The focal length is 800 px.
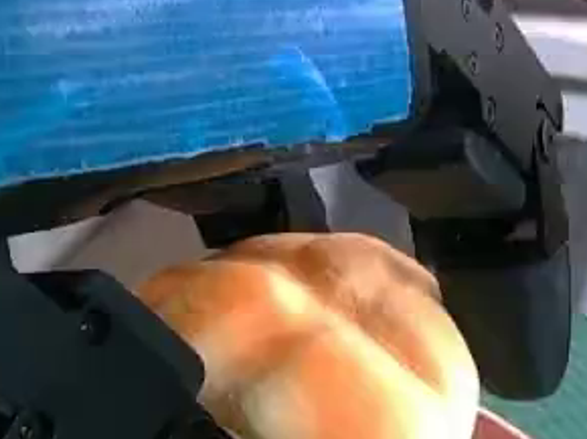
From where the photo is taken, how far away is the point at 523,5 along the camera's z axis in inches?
42.87

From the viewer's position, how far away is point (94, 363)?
0.090 metres

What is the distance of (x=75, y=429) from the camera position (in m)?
0.088

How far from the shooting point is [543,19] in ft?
3.515

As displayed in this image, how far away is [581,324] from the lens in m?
0.513

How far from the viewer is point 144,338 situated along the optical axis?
0.095 metres
